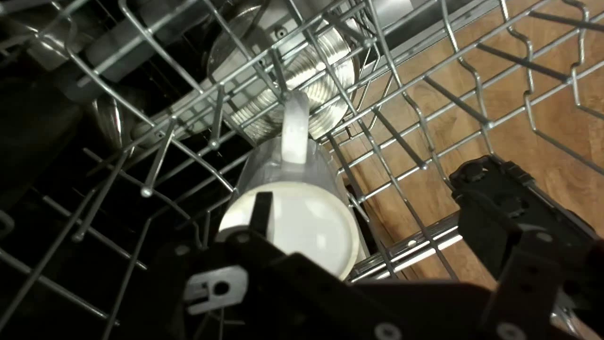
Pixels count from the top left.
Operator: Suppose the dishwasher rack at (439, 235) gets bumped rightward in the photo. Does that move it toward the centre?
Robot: no
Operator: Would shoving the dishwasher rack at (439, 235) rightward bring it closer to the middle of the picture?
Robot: no
